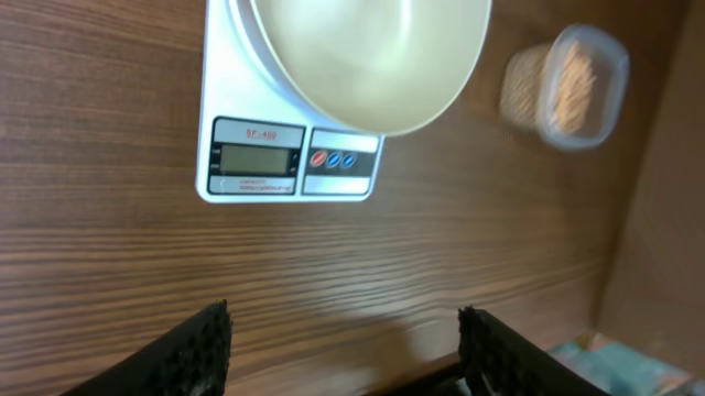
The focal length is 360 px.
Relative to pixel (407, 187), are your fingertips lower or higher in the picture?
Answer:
In the picture, the fingertips appear lower than pixel (407, 187).
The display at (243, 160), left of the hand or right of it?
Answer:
Aligning the TCP with the display at (243, 160) requires a shift to the left.
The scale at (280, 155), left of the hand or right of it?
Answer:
Aligning the TCP with the scale at (280, 155) requires a shift to the left.
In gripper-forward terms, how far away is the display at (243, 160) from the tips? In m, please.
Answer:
Moving straight along its axis, the tool tip reaches the level of the display at (243, 160) after 0.169m.
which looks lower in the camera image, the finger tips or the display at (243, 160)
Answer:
The finger tips are lower in the camera image.
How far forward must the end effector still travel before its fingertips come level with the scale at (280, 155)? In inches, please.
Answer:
In the gripper's forward direction, the gap from the tips to the scale at (280, 155) measures 7.2in.
